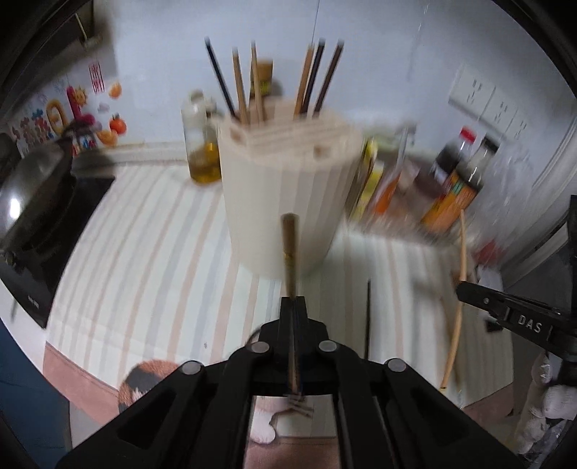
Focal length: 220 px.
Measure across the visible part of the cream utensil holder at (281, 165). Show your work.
Physical size ≈ 12.8 cm
Opposite edges: (222, 175), (344, 204)
Apparent size = sqrt((344 - 222)^2 + (204 - 175)^2) = 125 px
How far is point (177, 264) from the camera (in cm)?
31.0
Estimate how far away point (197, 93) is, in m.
0.28
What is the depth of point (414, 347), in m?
0.27
